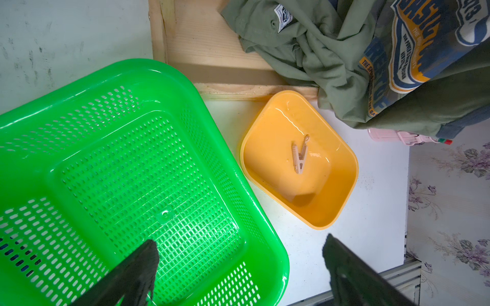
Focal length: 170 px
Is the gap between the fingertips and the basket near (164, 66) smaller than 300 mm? Yes.
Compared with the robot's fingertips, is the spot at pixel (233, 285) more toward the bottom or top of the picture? Bottom.
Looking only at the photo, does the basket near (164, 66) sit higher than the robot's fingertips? Yes.
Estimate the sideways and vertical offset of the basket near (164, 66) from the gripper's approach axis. 89 mm to the left and 80 mm up.
